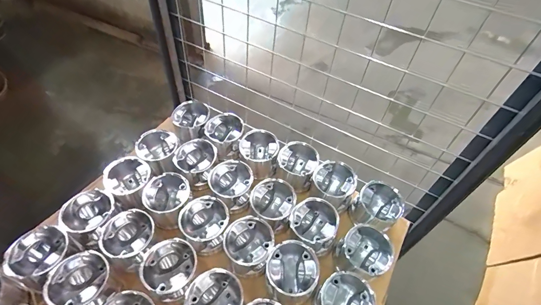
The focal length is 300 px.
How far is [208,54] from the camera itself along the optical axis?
0.69 meters

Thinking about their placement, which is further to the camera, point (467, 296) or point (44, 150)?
point (44, 150)

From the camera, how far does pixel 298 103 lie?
646 millimetres

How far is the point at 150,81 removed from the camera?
1464mm

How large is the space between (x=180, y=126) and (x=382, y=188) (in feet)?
1.62

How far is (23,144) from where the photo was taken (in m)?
1.27

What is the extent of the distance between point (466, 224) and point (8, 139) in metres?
1.82

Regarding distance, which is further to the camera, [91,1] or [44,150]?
[91,1]

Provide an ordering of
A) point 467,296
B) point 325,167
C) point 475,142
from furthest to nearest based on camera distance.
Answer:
point 467,296
point 325,167
point 475,142

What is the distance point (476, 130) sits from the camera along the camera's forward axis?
0.49 m

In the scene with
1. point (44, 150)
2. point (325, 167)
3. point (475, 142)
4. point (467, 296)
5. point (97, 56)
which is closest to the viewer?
point (475, 142)

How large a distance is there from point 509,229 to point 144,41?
1802mm

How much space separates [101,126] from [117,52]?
1.611 ft

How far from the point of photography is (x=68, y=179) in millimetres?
1277

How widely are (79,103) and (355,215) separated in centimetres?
134.9

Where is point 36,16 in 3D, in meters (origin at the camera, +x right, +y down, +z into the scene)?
(-1.305, -0.757, 1.672)

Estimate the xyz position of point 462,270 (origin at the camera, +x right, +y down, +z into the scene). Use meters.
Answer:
(0.604, 0.370, 0.944)

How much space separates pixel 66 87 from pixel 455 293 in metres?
1.77

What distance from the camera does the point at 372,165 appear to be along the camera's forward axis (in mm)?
646

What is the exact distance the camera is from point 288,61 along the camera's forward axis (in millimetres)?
588

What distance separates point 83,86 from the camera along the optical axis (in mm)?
1446

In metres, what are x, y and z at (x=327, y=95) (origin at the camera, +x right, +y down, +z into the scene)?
(0.112, -0.113, 0.591)

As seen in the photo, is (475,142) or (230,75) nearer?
(475,142)
